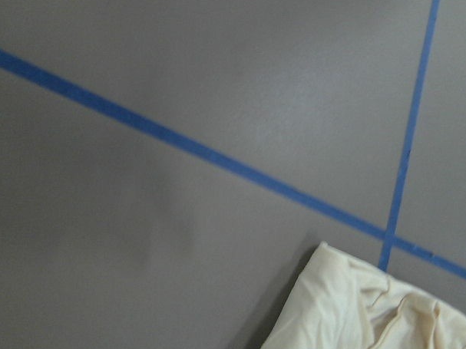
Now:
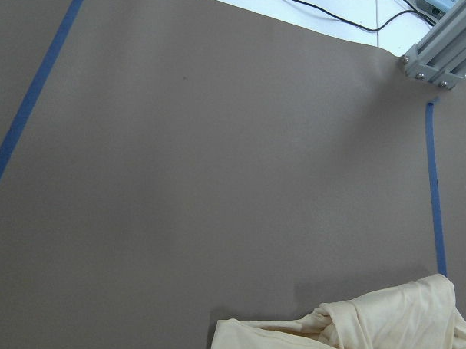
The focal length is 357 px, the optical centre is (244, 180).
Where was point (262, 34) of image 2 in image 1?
out of view
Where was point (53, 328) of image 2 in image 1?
out of view
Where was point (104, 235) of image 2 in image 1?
out of view
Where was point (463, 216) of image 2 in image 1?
[448, 59]
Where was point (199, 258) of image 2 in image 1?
out of view
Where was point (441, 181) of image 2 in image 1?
[439, 19]
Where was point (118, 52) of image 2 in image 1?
out of view
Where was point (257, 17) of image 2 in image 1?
out of view
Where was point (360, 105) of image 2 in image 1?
out of view
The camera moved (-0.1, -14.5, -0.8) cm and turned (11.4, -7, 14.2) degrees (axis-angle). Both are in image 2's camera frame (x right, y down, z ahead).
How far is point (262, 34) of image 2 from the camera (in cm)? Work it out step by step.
In image 1: out of view, so can't triangulate
Depth by eye ≈ 40.0 cm
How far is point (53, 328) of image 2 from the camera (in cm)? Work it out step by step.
In image 1: out of view, so can't triangulate
Depth by eye ≈ 24.5 cm
